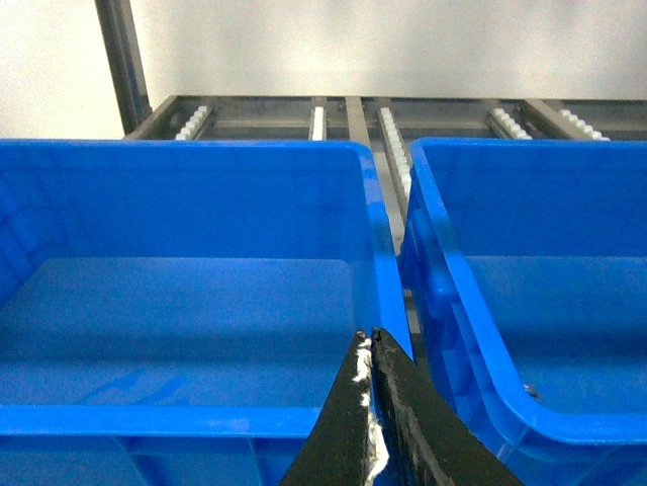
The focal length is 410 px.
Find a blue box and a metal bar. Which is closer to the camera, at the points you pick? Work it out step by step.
Blue box: pixel (189, 286), depth ~ 48.3 cm
Metal bar: pixel (137, 108), depth ~ 85.9 cm
Comparison: 48.3 < 85.9
Answer: blue box
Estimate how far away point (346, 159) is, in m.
0.43
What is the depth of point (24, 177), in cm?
44.5
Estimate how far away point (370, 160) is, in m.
0.40
